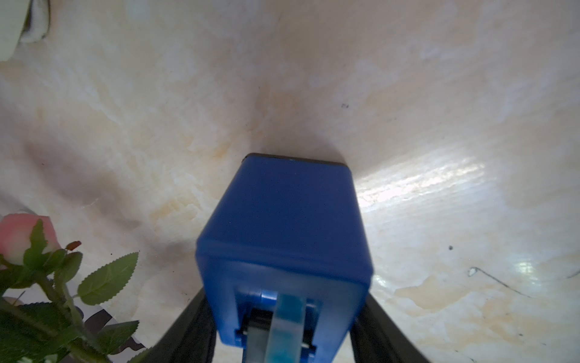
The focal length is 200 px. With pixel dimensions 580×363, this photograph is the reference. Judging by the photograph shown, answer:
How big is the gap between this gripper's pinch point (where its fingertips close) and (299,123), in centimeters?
8.1

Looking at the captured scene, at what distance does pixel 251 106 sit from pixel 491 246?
0.507 feet

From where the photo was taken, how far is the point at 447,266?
12.7 centimetres

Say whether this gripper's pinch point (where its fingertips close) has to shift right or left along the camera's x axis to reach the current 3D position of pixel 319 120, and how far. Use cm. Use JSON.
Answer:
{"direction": "right", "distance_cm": 2.0}

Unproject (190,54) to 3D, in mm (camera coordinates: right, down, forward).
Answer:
(-53, -64, 116)

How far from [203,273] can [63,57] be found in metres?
0.185

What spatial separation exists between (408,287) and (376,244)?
0.041m

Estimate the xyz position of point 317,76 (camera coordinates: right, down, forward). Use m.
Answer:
(0.018, -0.046, 0.102)

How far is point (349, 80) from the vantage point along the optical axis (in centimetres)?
9.8

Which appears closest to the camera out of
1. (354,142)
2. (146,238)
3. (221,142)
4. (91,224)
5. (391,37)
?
(391,37)

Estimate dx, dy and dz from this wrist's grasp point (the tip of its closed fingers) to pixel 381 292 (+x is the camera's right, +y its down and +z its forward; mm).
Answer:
(74, 32, 58)

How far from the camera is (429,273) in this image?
0.133 m

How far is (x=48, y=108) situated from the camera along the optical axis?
175 millimetres

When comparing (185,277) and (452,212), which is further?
(185,277)

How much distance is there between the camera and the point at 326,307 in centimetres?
6.9

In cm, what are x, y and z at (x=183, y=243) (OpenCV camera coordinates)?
(-10.1, 6.5, 20.5)

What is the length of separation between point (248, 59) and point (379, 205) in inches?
4.25

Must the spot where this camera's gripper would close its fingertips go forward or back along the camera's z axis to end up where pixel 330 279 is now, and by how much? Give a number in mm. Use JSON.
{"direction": "back", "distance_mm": 33}

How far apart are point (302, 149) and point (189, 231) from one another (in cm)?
13.8

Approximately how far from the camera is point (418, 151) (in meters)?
0.103

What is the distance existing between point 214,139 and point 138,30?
0.071m

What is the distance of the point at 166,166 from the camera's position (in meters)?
0.163

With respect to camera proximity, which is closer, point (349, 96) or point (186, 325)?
point (186, 325)

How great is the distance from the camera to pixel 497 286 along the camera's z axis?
123 millimetres

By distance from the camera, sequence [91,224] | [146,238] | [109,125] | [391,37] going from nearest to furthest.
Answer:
[391,37], [109,125], [146,238], [91,224]

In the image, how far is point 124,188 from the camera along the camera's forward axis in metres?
0.194
